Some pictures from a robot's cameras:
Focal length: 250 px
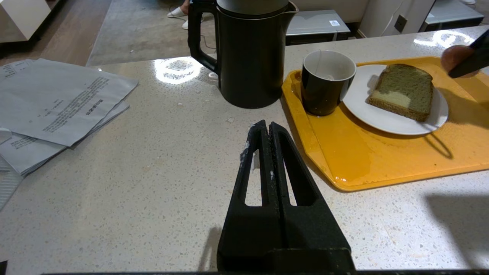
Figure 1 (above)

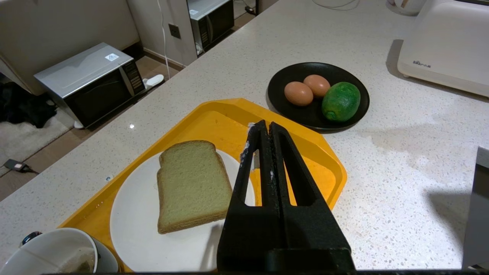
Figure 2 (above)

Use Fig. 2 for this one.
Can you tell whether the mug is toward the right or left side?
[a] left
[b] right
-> a
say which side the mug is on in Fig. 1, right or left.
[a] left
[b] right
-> b
